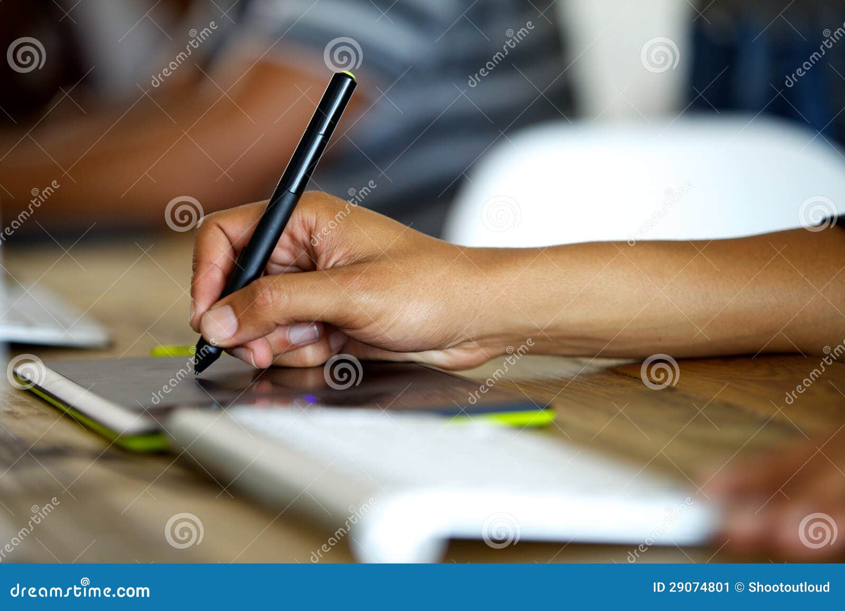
### Estimate the distance from the camera to the graphics tablet near column 243, row 384.
0.535 meters

### What is the maximum extent of the black stylus near column 285, row 198?
0.145 meters

### How wide is the black stylus near column 285, row 198 from the gripper's point of view?
0.010 meters

